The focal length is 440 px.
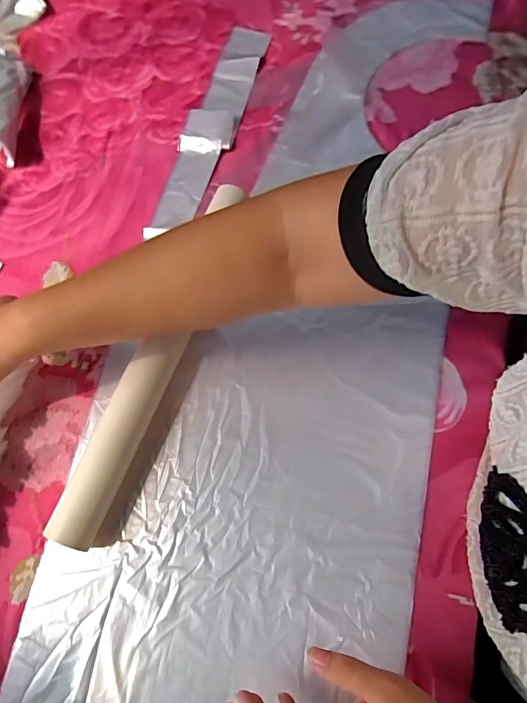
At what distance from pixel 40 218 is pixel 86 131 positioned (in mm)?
115

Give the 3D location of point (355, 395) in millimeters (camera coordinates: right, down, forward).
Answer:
(83, 44, 415)

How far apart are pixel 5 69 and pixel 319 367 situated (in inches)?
18.60

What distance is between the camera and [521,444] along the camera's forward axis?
11.26 inches

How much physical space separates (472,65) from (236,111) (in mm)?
259

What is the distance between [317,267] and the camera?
285mm

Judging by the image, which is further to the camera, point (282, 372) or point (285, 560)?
point (282, 372)

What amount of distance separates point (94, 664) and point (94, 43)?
0.659m

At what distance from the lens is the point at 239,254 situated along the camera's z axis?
0.286 m

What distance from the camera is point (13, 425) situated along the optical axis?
1.292 ft

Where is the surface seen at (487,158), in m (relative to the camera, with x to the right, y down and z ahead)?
(0.098, -0.081, 0.226)

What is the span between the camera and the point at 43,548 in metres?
0.350

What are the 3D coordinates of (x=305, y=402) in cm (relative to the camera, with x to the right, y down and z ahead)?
(3.8, 5.1, 41.2)

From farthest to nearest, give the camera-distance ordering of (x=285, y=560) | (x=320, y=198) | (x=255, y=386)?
(x=255, y=386), (x=285, y=560), (x=320, y=198)

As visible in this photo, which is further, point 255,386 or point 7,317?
point 255,386

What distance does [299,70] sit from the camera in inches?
22.17

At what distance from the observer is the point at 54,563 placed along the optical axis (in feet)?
1.124

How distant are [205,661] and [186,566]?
76 millimetres

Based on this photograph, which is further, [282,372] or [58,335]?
[282,372]

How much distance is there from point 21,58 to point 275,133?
313 mm

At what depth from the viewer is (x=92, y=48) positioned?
0.575 metres

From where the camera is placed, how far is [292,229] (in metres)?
0.276

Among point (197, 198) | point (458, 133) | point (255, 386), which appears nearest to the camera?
point (458, 133)
